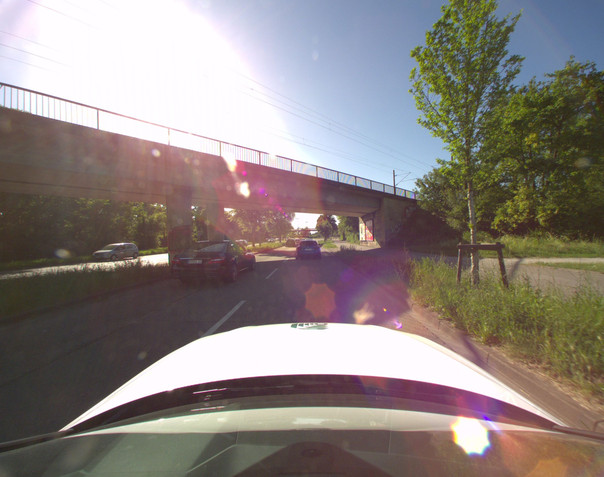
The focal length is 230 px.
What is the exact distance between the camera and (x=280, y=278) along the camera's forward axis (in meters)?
8.66

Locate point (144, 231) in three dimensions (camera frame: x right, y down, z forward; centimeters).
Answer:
(-2796, -96, 3905)

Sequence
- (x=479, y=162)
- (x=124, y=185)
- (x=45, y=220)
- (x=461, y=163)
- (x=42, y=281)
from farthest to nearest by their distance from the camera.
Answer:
(x=45, y=220) → (x=124, y=185) → (x=42, y=281) → (x=461, y=163) → (x=479, y=162)

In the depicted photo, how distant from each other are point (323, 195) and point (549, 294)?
17.2m

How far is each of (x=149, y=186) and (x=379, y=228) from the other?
868 inches

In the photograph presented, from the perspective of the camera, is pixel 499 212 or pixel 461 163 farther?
pixel 499 212

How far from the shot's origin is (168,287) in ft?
22.4

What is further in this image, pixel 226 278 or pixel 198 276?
pixel 226 278

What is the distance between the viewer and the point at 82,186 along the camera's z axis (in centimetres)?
1192

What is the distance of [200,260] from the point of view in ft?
20.3

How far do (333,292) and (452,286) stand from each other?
2.91 meters

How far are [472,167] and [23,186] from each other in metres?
19.3

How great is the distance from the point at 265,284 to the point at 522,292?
6.16 meters

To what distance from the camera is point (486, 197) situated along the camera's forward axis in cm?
1582

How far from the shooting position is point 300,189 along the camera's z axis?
1776 cm

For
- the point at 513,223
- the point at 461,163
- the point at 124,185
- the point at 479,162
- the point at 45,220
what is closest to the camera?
the point at 479,162

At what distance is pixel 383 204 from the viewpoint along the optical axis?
2445cm

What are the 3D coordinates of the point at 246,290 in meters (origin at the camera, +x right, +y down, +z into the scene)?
(-1.80, 1.59, 6.78)

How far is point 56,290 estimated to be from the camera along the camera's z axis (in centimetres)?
526

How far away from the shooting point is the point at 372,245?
2978 centimetres

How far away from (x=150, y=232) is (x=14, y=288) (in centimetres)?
3956

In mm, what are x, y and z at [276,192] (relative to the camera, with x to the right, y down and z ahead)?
(-2138, -3157, 16354)

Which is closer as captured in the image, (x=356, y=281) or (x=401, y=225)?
(x=356, y=281)
